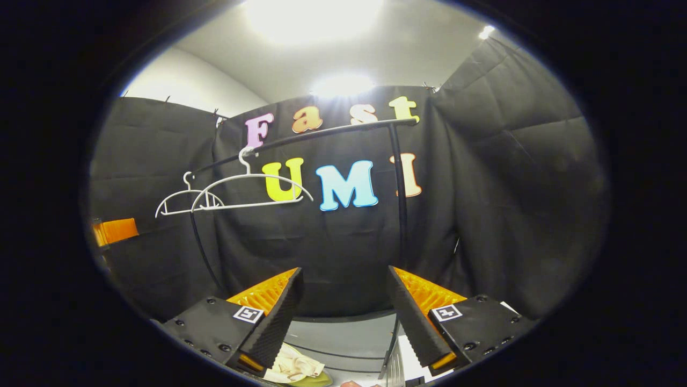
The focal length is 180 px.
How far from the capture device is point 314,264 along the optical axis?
3.357ft

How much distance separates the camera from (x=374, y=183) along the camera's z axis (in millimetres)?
1003

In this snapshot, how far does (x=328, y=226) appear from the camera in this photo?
101.8 centimetres

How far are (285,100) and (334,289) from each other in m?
1.628

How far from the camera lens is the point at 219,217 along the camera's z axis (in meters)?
1.007

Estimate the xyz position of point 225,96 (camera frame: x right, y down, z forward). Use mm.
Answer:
(-1744, -1667, 1596)

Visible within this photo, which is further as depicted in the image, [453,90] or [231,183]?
[231,183]

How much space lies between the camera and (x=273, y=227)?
103.7 centimetres

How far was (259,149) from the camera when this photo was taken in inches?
16.26

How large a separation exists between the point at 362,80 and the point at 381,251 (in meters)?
2.805

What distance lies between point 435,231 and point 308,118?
1.204 m

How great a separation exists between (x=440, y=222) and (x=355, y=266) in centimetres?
62.9

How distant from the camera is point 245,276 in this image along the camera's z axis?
1.020 meters

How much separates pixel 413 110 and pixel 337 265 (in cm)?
129.2

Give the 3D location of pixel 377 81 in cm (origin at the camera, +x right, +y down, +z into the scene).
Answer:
(53.3, -218.9, 222.4)

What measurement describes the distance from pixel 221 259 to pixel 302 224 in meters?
0.793

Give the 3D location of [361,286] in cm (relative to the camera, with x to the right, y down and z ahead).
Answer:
(11.1, 67.9, 102.2)

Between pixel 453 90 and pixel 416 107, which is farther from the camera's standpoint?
pixel 416 107

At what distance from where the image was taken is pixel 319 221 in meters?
1.023

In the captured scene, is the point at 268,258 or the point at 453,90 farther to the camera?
the point at 268,258

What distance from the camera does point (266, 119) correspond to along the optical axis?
1.098 metres
